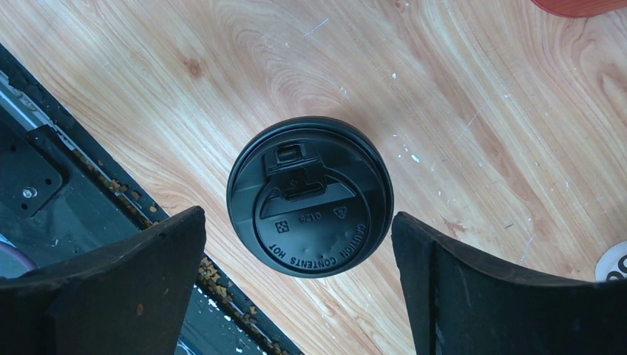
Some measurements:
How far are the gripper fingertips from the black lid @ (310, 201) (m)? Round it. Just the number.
0.01
